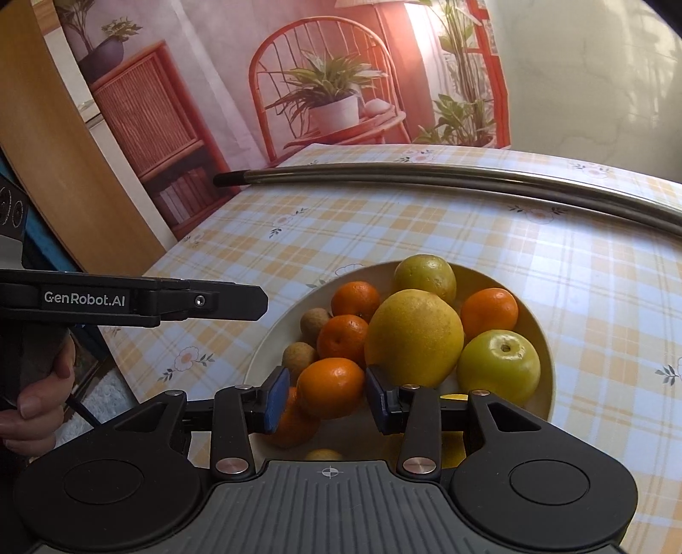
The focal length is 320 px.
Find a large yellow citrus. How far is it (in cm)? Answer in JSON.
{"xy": [413, 337], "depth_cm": 15.6}
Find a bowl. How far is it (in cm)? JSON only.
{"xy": [268, 345], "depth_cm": 23.2}
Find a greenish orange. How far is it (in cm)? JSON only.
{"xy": [424, 277], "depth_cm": 19.9}
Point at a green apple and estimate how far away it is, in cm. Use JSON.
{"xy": [498, 362], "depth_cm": 14.1}
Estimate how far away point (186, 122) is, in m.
0.61
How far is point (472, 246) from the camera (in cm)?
27.0
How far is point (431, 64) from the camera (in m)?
0.74
